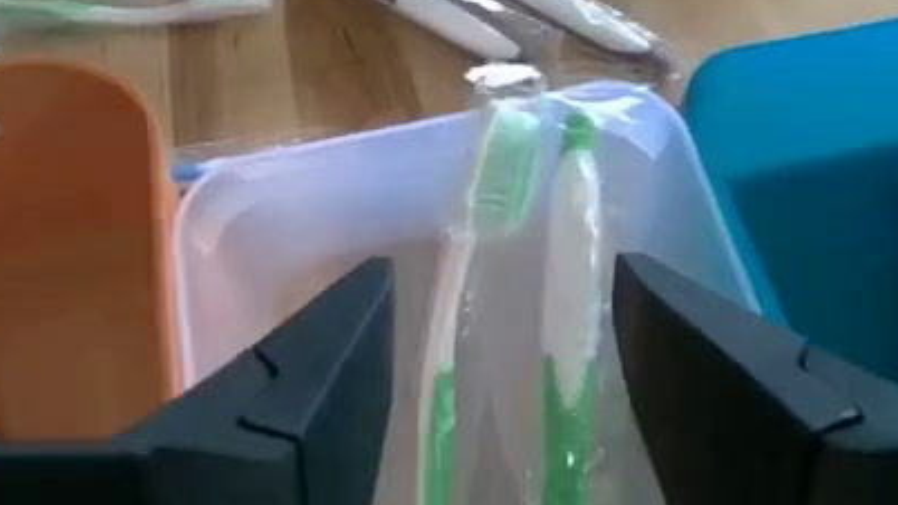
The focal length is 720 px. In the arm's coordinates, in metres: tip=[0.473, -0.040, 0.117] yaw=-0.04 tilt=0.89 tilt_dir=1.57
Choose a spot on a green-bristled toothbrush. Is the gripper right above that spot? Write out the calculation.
Green-bristled toothbrush: at (579, 280)
Where the gripper would land: (508, 399)
Error right in the picture ≈ 0.017 m
Error up in the picture ≈ 0.023 m
Picture right, in the arm's axes = (cos(yaw), sin(yaw)) = (cos(-0.04), sin(-0.04)) = (0.999, -0.040)
Picture up, in the arm's axes = (-sin(yaw), cos(yaw)) = (0.040, 0.999)
Move = error right × picture right + error up × picture up = 0.017 × (0.999, -0.040) + 0.023 × (0.040, 0.999) = (0.018, 0.022) m
New position = tip + move = (0.473, -0.040) + (0.018, 0.022) = (0.491, -0.018) m
Distance to move = √(0.018² + 0.022²) = 0.028 m
Lined up (within 0.02 m)? 0.028 ≥ 0.02, so no
